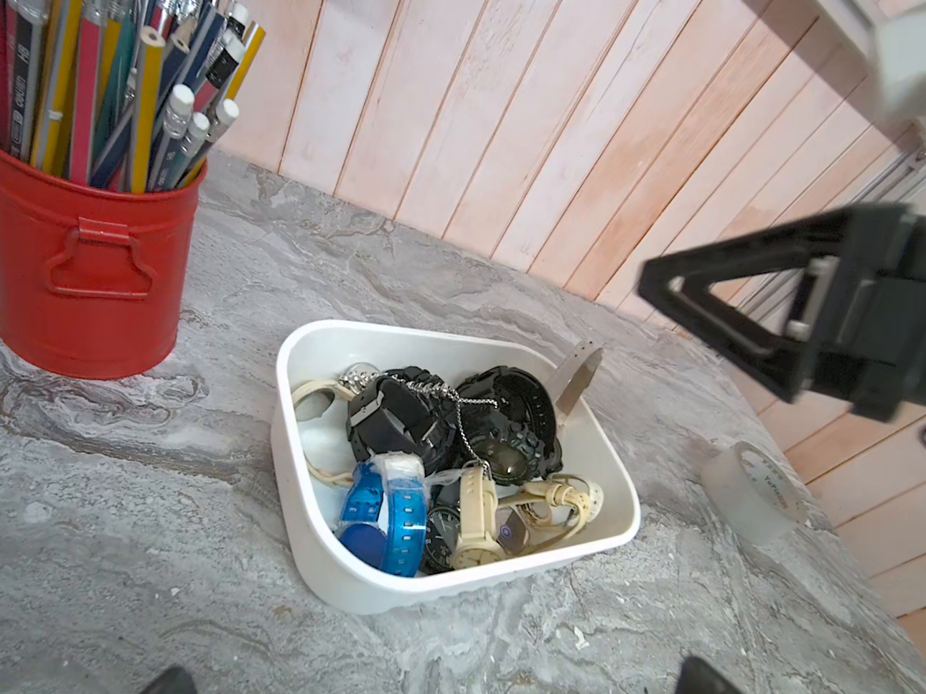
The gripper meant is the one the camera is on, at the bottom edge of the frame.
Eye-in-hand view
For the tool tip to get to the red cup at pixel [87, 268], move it 15.9 cm left, 4.3 cm up and 16.2 cm forward.
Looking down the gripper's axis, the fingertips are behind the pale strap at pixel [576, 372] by 25.4 cm.
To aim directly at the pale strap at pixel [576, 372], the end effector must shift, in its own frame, down.
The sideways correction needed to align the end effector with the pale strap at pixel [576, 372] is 9.9 cm right.
